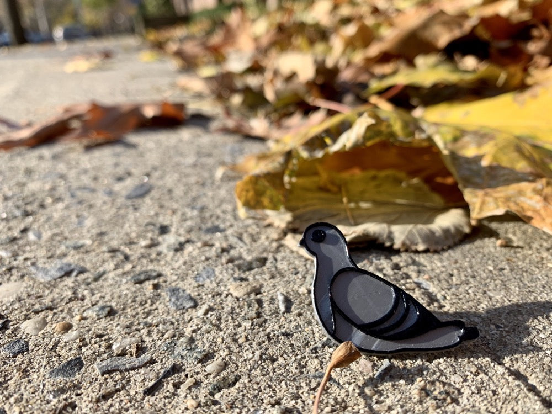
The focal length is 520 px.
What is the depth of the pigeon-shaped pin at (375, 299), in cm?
12.2
